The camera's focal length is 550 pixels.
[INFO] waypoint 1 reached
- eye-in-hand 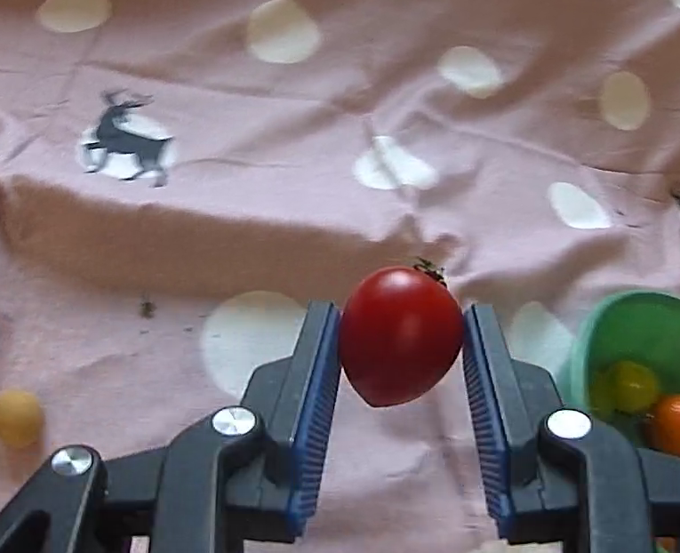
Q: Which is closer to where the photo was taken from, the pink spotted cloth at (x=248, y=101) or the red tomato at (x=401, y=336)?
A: red tomato
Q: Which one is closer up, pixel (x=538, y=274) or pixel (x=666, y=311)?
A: pixel (x=666, y=311)
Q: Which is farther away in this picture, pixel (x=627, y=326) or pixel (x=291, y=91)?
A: pixel (x=291, y=91)
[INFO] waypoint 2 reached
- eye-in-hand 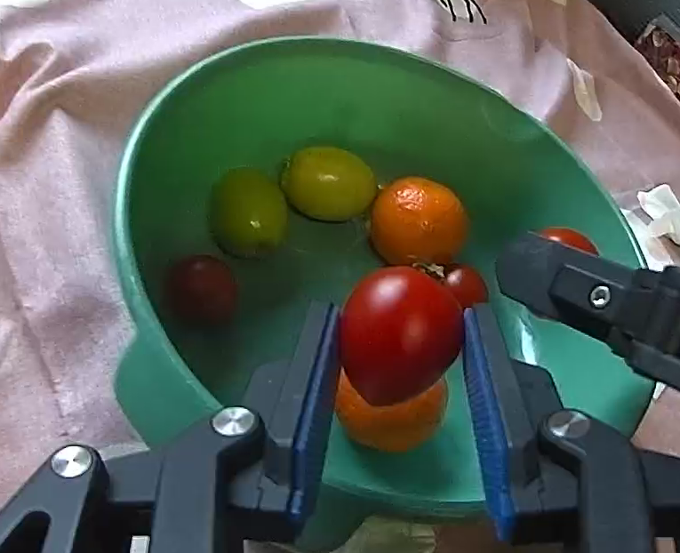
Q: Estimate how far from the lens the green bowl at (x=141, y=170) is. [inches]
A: 6.3
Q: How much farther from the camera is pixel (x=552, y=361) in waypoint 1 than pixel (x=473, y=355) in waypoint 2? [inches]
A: 9.4
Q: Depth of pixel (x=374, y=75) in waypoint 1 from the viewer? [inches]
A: 18.3
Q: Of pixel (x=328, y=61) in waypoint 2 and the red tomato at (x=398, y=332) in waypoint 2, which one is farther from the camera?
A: pixel (x=328, y=61) in waypoint 2
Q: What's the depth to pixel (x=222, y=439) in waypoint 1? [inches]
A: 3.1
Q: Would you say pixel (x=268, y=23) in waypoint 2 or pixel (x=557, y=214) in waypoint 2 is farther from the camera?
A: pixel (x=268, y=23) in waypoint 2
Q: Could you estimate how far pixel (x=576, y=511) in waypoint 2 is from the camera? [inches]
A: 2.6
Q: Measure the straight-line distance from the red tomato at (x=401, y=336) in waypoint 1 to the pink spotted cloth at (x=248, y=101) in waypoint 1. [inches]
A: 13.6
